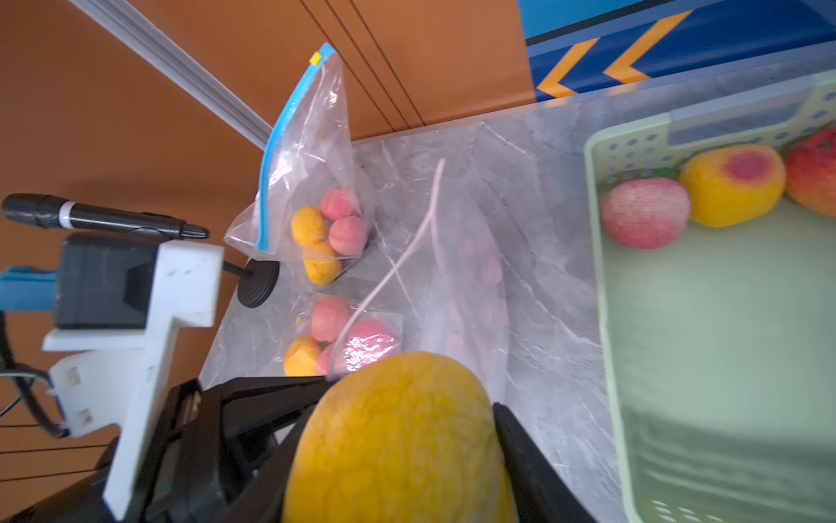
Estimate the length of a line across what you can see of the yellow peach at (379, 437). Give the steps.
Physical size ~ 5.1 cm
Endpoints: (301, 437), (497, 437)
Apparent size = 497 - 301 = 196 px
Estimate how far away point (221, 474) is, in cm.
10.5
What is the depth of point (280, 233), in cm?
35.2
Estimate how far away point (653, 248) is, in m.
0.26
